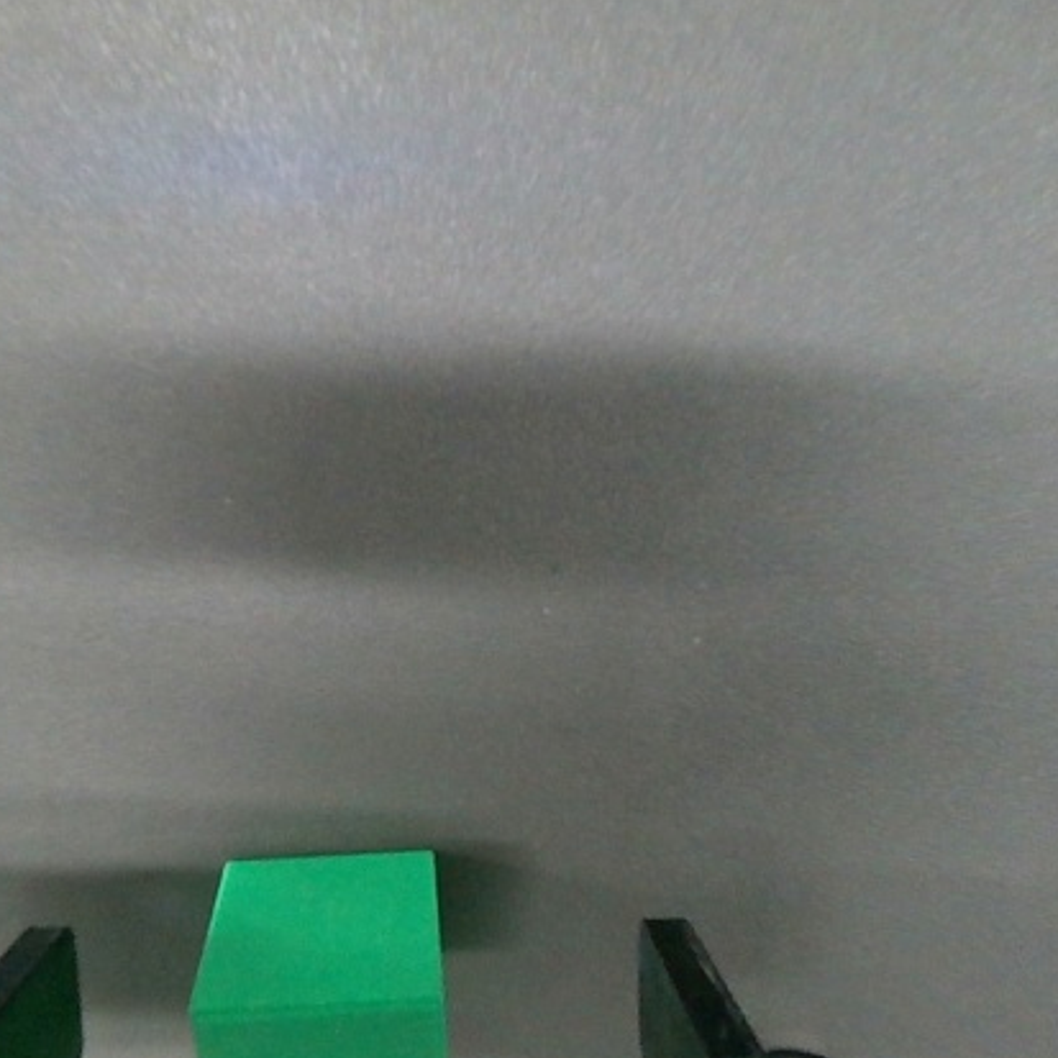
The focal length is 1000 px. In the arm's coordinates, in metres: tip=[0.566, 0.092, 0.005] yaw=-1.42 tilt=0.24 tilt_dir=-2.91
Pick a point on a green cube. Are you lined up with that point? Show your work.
Green cube: pixel (324, 1051)
Spot straight below the gripper: (363, 990)
Gap right in the picture ≈ -0.005 m
Gap up in the picture ≈ 0.010 m (measured parallel to the ground, though from here the point appears below the landing spot)
Picture right, in the arm's axes = (cos(yaw), sin(yaw)) = (cos(-1.42), sin(-1.42)) = (0.150, -0.989)
Picture up, in the arm's axes = (-sin(yaw), cos(yaw)) = (0.989, 0.150)
Move = gap right × picture right + gap up × picture up = -0.005 × (0.150, -0.989) + 0.010 × (0.989, 0.150) = (0.009, 0.006) m
Target = tip + move = (0.566, 0.092) + (0.009, 0.006) = (0.575, 0.098) m
Distance to move = √(0.009² + 0.006²) = 0.011 m
Lined up (within 0.02 m)? 0.011 < 0.02, so yes
